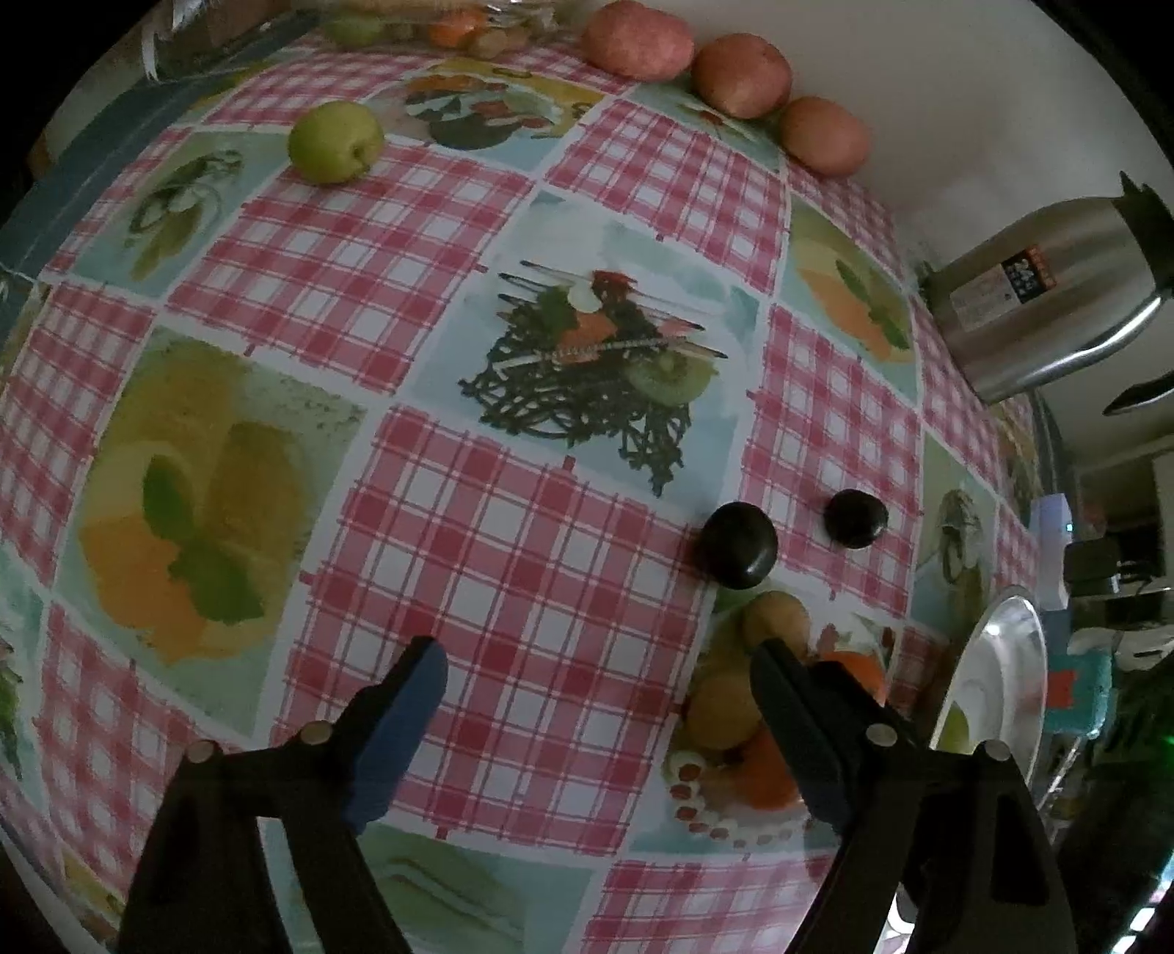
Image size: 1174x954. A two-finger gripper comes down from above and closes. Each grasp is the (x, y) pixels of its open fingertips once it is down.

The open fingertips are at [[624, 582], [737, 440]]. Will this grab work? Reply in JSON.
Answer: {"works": false, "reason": "slips"}

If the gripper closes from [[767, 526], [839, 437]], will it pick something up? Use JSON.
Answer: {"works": false, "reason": "misses"}

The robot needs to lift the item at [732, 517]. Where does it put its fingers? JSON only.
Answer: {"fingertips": [[645, 576], [790, 528]]}

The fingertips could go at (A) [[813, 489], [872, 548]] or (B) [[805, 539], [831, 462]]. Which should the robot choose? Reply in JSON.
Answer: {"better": "A", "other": "slips"}

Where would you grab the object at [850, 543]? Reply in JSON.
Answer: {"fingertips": [[834, 468], [853, 576]]}

